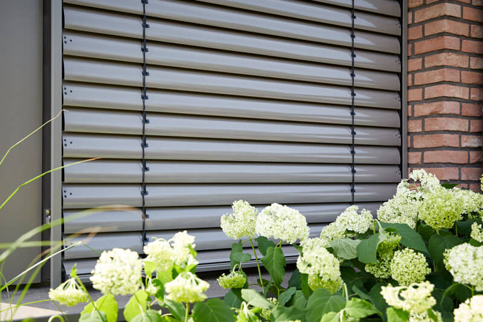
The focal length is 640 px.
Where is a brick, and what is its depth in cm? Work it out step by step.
Position in the image: (436, 108)
Endpoints: (414, 110), (459, 107)
Apparent span = sqrt((459 - 414)^2 + (110 - 107)^2) = 45 px
True span ≈ 19.8 cm
Distance = focal length * true span / apparent span = 640 * 19.8 / 45 = 281.6 cm
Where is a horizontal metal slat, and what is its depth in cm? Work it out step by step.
Position in the image: (223, 61)
Endpoints: (66, 44), (399, 83)
Apparent span = sqrt((399 - 66)^2 + (83 - 44)^2) = 335 px
True span ≈ 129.0 cm
Distance = focal length * true span / apparent span = 640 * 129.0 / 335 = 246.4 cm
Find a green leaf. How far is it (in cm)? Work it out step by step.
Position in the image: (408, 237)
Endpoints: (381, 222), (428, 253)
Apparent span = sqrt((428 - 381)^2 + (253 - 222)^2) = 56 px
True span ≈ 14.9 cm
Distance = focal length * true span / apparent span = 640 * 14.9 / 56 = 170.3 cm
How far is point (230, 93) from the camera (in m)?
2.49
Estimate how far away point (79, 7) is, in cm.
222.9
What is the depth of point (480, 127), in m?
2.93
